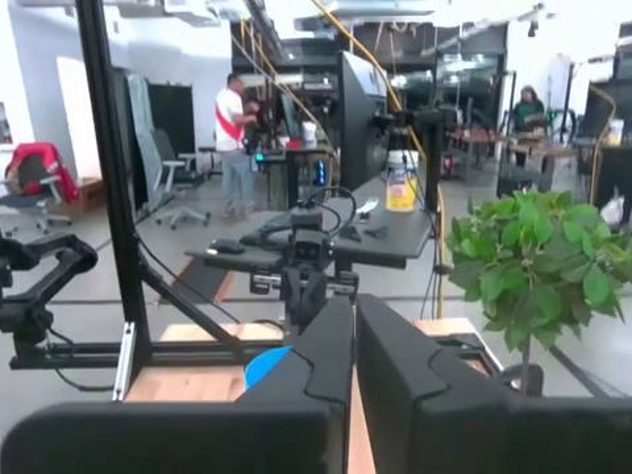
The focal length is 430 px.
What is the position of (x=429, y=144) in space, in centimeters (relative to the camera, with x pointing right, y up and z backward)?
(37.6, 30.7, -142.1)

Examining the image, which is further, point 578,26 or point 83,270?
point 578,26

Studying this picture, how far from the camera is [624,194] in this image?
4.196 m

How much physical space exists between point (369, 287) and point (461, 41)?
147.98 inches

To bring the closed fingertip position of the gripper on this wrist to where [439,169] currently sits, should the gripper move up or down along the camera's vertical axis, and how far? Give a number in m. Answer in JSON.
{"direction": "up", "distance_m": 0.253}

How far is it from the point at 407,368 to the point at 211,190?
18.077 feet

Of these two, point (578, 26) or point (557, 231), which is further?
point (578, 26)

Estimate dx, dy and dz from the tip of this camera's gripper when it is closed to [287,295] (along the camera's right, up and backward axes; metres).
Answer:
(-0.058, -0.080, -0.613)

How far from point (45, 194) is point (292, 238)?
4.850m

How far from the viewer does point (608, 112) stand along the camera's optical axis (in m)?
4.441

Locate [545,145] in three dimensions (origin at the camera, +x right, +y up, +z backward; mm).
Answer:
(2473, 985, -4604)

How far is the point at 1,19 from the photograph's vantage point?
4289 millimetres

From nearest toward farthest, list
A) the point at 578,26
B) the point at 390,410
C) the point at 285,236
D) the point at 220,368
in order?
the point at 390,410 → the point at 220,368 → the point at 285,236 → the point at 578,26

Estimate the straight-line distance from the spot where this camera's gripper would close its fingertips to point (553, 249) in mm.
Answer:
434

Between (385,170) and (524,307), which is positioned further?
(385,170)

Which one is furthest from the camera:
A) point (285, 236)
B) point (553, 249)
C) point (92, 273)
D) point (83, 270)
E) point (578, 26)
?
point (578, 26)

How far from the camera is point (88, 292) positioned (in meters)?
3.135

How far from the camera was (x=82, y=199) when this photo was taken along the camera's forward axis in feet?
16.008

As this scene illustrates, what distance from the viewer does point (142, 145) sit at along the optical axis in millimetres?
4418

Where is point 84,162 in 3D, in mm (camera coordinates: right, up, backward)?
(-2795, 898, -5131)

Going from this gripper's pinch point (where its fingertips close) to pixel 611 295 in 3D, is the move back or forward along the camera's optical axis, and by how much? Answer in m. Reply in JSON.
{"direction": "forward", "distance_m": 0.345}

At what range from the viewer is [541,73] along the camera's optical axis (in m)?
5.101

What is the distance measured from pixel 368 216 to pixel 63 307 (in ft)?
8.099

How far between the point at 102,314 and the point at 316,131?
2610mm

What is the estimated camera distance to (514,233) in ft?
1.602

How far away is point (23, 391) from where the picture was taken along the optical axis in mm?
2092

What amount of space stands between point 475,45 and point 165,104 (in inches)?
150.73
